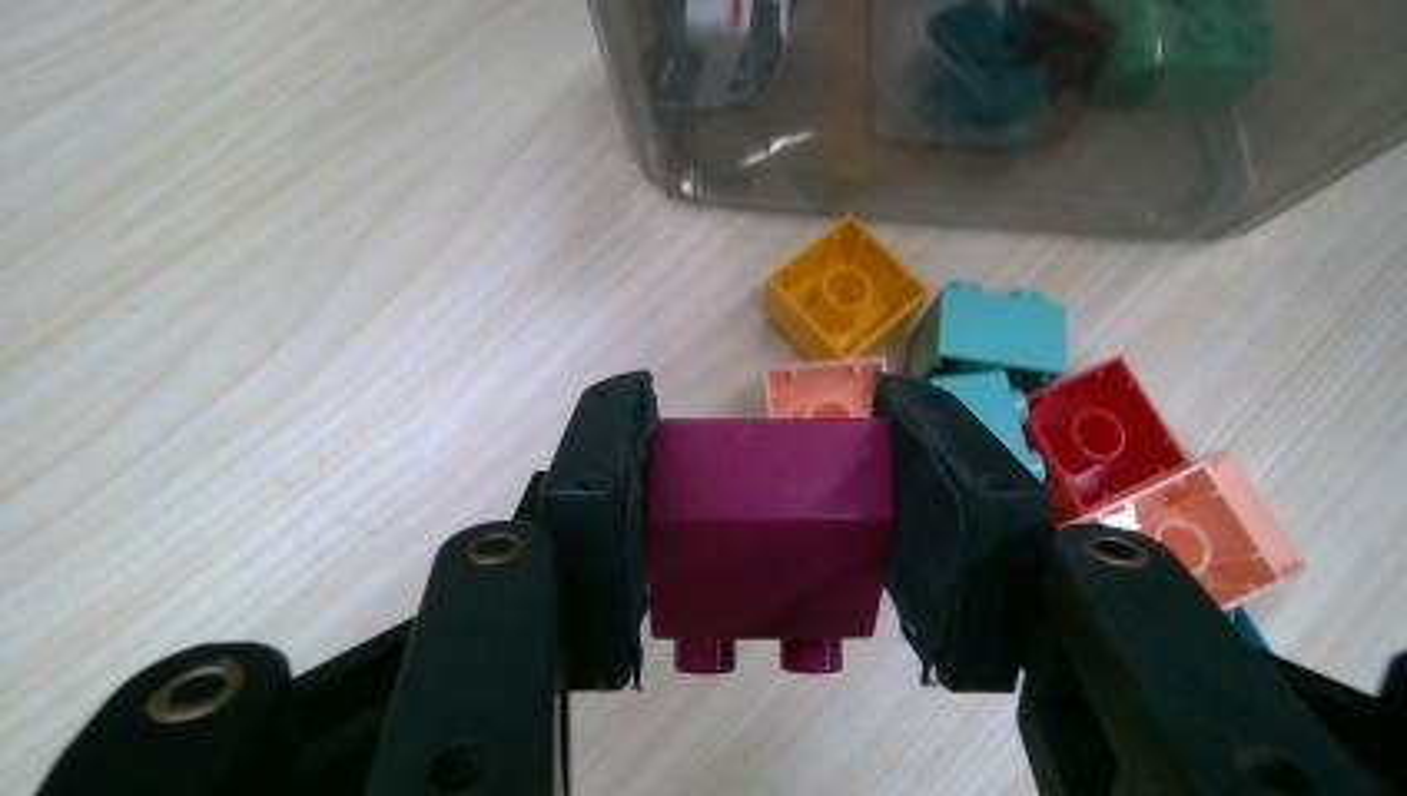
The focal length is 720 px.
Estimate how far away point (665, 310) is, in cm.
21.6
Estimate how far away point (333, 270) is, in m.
0.221
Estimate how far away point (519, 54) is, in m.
0.247
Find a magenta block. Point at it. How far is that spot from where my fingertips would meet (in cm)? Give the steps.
Where the fingertips would meet: at (764, 446), depth ≈ 11.4 cm
Magenta block: at (768, 489), depth ≈ 9.5 cm
Ahead = object depth − fingertip depth = 9.5 − 11.4 = -1.9 cm
Right of the fingertips ≈ -0.1 cm
Down from the fingertips ≈ 0.4 cm
Straight-line distance = √(ahead² + right² + down²) = √((-1.9)² + (-0.1)² + 0.4²) = 1.9 cm
